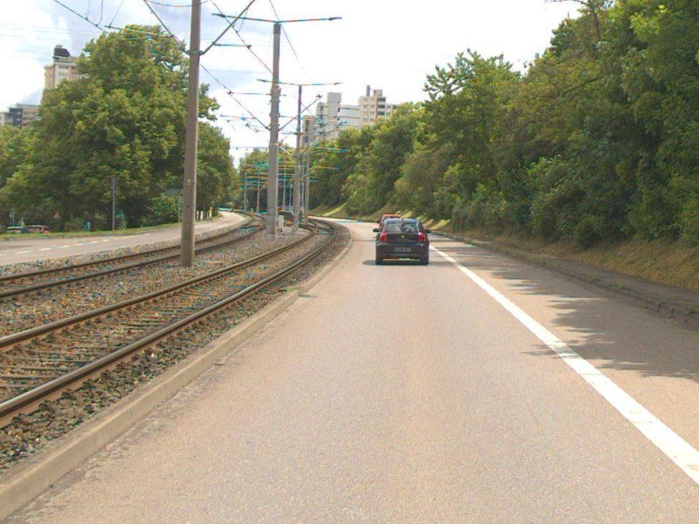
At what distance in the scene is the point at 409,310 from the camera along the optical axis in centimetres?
1971

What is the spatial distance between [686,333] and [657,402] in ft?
21.0

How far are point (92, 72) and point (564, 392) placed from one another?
243 ft

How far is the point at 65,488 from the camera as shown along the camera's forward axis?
263 inches

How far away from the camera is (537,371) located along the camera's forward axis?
464 inches

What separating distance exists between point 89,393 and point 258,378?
152 centimetres

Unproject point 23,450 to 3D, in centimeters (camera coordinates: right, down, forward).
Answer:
(-196, 108, 727)

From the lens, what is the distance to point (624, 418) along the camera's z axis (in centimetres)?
893

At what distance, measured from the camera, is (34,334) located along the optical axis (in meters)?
14.6

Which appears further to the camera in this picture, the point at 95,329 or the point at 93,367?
the point at 95,329

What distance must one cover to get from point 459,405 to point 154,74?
72.3m

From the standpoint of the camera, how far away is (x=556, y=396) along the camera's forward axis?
1007cm

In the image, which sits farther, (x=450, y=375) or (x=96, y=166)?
(x=96, y=166)

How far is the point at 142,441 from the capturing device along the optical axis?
8012mm

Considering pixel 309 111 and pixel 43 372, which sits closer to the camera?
pixel 43 372

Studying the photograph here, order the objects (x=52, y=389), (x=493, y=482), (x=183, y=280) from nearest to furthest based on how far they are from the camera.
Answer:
(x=493, y=482)
(x=52, y=389)
(x=183, y=280)

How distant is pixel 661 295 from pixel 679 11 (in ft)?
35.8

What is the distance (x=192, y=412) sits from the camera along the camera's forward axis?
9.27m

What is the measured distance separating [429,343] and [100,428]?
7.11m

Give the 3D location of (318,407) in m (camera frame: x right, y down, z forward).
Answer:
(-0.24, 1.12, 9.53)

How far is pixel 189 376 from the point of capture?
10737 millimetres

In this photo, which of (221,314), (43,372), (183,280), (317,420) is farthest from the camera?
(183,280)

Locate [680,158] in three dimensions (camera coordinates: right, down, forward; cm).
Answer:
(841, -251, 2887)
